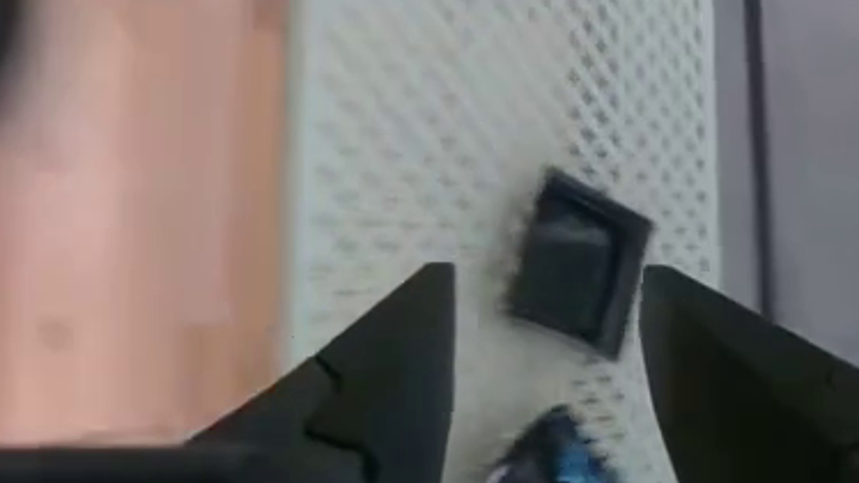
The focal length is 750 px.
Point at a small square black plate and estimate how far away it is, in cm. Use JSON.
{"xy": [573, 293], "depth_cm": 30.7}
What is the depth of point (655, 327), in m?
0.10
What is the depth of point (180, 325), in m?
0.35
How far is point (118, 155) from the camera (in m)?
0.34
